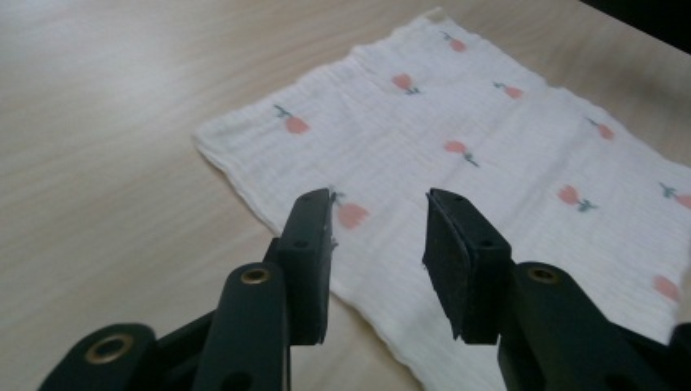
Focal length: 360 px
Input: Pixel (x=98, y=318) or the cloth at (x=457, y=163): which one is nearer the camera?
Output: Pixel (x=98, y=318) is nearer.
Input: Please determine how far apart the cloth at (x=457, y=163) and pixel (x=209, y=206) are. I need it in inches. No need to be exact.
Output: That's roughly 6 in.
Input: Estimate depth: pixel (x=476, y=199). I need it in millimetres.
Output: It's roughly 222 mm from the lens.
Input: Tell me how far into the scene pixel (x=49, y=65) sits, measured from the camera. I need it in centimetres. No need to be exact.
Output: The depth is 22 cm.
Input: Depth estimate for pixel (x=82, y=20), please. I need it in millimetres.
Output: It's about 255 mm away.
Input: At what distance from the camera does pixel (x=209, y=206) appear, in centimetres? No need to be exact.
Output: About 19 cm.
